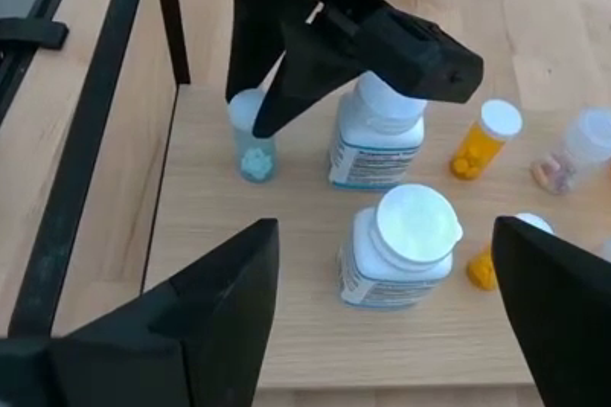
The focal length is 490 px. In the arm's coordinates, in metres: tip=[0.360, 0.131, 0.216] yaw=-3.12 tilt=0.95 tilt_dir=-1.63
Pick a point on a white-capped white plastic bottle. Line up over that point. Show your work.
White-capped white plastic bottle: pixel (595, 139)
Spot straight below the gripper: (315, 375)
Error right in the image: about 0.163 m
Error up in the image: about 0.130 m
Image right, in the arm's axes = (cos(yaw), sin(yaw)) = (cos(-3.12), sin(-3.12)) = (-1.000, -0.022)
Image up, in the arm's axes = (-sin(yaw), cos(yaw)) = (0.022, -1.000)
Move = error right * image right + error up * image up = 0.163 * (-1.000, -0.022) + 0.130 * (0.022, -1.000) = (-0.160, -0.134) m
Target = tip + move = (0.360, 0.131) + (-0.160, -0.134) = (0.200, -0.003) m
Distance to move = sqrt((-0.160)^2 + (-0.134)^2) = 0.209 m
Lined up before the move (within 0.02 m)? 0.209 >= 0.02, so no
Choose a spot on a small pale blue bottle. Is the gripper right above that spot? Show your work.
Small pale blue bottle: pixel (255, 151)
Spot straight below the gripper: (315, 375)
Error right in the image: about -0.042 m
Error up in the image: about 0.117 m
Image right, in the arm's axes = (cos(yaw), sin(yaw)) = (cos(-3.12), sin(-3.12)) = (-1.000, -0.022)
Image up, in the arm's axes = (-sin(yaw), cos(yaw)) = (0.022, -1.000)
Move = error right * image right + error up * image up = -0.042 * (-1.000, -0.022) + 0.117 * (0.022, -1.000) = (0.045, -0.116) m
Target = tip + move = (0.360, 0.131) + (0.045, -0.116) = (0.405, 0.015) m
Distance to move = sqrt(0.045^2 + (-0.116)^2) = 0.124 m
Lined up (within 0.02 m)? 0.124 >= 0.02, so no
